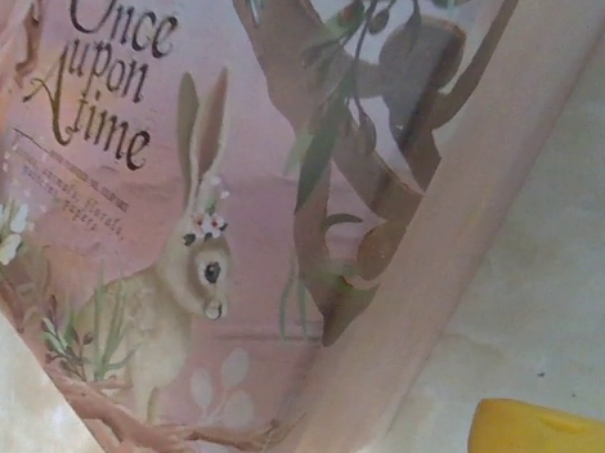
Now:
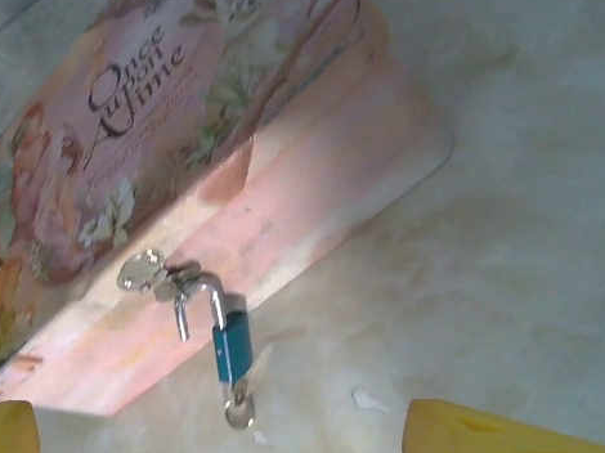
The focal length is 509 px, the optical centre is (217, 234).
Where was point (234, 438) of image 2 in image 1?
hidden
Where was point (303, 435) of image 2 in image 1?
hidden
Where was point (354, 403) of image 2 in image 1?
hidden
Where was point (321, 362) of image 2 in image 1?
hidden
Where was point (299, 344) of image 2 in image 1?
hidden
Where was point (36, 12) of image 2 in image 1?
out of view
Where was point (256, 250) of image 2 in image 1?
hidden
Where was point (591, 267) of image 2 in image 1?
[500, 268]
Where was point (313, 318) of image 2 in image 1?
hidden
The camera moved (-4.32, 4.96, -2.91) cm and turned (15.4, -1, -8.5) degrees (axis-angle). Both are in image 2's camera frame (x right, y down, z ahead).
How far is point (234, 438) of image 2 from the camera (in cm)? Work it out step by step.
Match in image 1: hidden, so can't triangulate
Depth by eye ≈ 23.1 cm
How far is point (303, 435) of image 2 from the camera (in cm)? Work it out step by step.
Match in image 1: hidden, so can't triangulate
Depth by eye ≈ 21.0 cm
